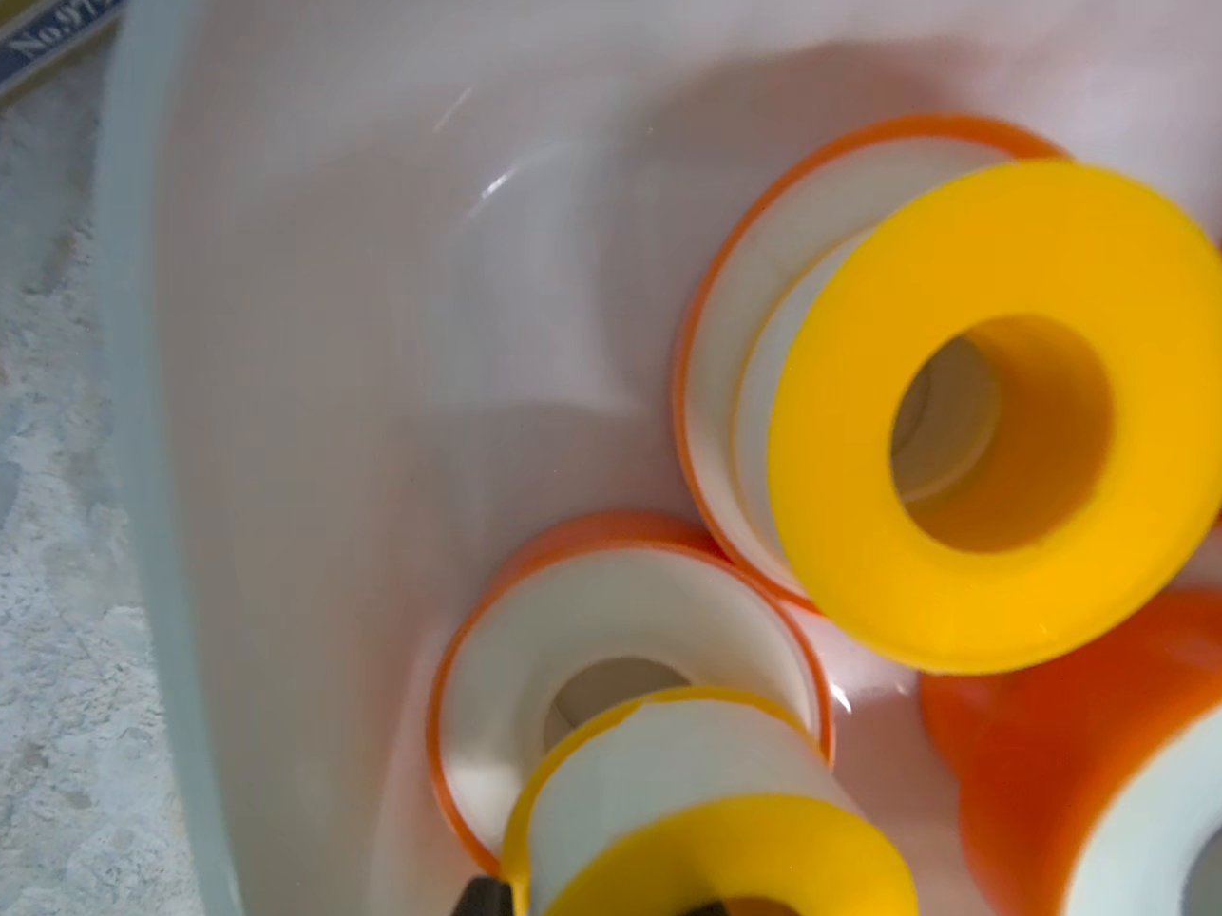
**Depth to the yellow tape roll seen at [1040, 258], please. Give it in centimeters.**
7.2 centimeters.

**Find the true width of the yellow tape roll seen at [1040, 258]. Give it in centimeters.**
5.7 centimeters.

